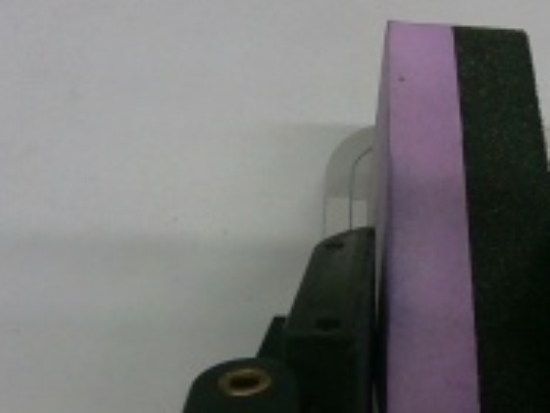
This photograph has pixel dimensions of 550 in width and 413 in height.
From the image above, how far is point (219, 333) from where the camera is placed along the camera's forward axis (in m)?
0.16

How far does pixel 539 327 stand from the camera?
7.4 cm

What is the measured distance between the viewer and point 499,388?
7.0cm

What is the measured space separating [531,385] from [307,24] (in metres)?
0.17

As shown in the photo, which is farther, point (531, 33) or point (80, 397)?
point (531, 33)

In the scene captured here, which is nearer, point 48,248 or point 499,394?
point 499,394

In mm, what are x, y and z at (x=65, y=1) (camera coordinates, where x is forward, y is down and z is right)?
(239, -69, -69)

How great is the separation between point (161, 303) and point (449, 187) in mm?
97

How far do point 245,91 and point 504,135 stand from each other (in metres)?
0.12

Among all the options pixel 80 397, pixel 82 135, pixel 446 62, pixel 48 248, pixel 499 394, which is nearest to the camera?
pixel 499 394

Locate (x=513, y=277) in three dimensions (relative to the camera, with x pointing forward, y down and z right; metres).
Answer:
(0.078, 0.009, 0.031)

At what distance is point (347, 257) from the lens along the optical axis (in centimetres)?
9.2

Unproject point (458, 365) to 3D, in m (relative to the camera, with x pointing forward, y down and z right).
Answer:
(0.072, 0.019, 0.022)

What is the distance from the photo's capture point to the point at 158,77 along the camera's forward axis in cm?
21.2

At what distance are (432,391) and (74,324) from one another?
116mm

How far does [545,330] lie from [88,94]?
0.560 feet

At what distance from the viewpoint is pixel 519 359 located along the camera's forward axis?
72 millimetres

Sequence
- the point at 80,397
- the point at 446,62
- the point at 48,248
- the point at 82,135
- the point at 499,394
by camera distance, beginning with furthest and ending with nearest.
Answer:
the point at 82,135, the point at 48,248, the point at 80,397, the point at 446,62, the point at 499,394

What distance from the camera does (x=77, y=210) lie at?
18.6 centimetres

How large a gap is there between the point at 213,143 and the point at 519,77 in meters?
0.11

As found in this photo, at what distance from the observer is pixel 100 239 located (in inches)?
7.04

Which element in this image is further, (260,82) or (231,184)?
(260,82)

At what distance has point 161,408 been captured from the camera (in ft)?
0.49
